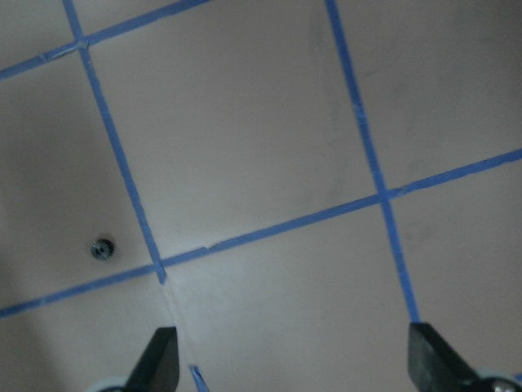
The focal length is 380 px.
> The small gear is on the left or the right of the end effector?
left
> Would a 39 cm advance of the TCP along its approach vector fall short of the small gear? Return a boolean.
false
